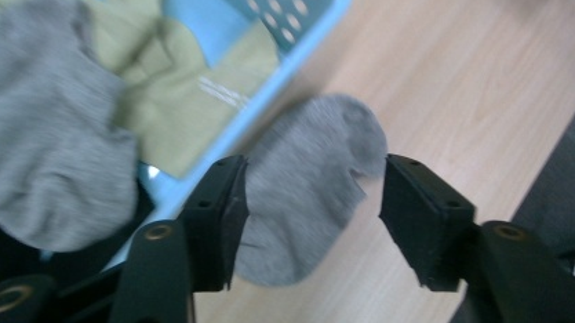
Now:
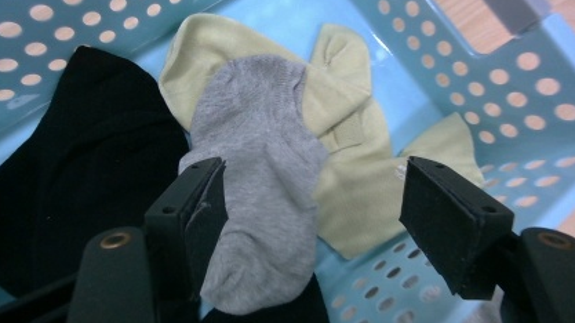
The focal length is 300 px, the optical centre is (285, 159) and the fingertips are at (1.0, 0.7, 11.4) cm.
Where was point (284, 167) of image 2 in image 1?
[80, 104]
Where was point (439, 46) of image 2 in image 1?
out of view
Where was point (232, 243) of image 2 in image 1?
[43, 186]
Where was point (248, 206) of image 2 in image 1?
[56, 148]
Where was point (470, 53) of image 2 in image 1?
out of view
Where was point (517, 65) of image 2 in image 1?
out of view
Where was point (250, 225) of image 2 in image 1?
[58, 166]
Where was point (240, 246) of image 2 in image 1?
[52, 187]
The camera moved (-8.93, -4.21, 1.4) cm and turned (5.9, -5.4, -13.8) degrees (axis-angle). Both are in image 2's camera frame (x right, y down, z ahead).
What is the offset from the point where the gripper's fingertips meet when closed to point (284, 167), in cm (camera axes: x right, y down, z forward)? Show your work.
Match in image 1: (80, 104)
Lens distortion: small
With the camera's turn undone = (80, 104) rotated by (-5.9, 5.4, 13.8) degrees = (136, 97)
Parallax in x = 136 − 284 = -148 px
Pixels from centre = 136 − 285 = -149 px
Depth = (focal length × move right − pixels from centre × move ahead) ÷ parallax = (300 × (-8.93) − (-149) × 1.4) ÷ (-148) = (-2679 − (-208.6)) ÷ (-148) = -2470.4 ÷ (-148) = 16.7 cm
Right of the camera = (x − centre x) × depth ÷ focal length = (284 − 285) × 16.7 ÷ 300 = -0.1 cm
Down from the camera = (y − centre y) × depth ÷ focal length = (167 − 159) × 16.7 ÷ 300 = 0.4 cm
From the fingertips = (right, down, depth) − fingertips = (-0.1, 0.4, 16.7) − (1.0, 0.7, 11.4) = (-1.1, -0.3, 5.3) cm
If I closed now, would that point be between the fingertips? no
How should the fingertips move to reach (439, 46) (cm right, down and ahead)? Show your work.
Match in image 1: out of view, so can't triangulate
Depth by eye ≈ 17.6 cm
Right of the camera = (x − centre x) × depth ÷ focal length = (439 − 285) × 17.6 ÷ 300 = 9.0 cm
Down from the camera = (y − centre y) × depth ÷ focal length = (46 − 159) × 17.6 ÷ 300 = -6.6 cm
From the fingertips = (right, down, depth) − fingertips = (9.0, -6.6, 17.6) − (1.0, 0.7, 11.4) = (8.0, -7.3, 6.2) cm
If I closed now, would that point be between the fingertips? no
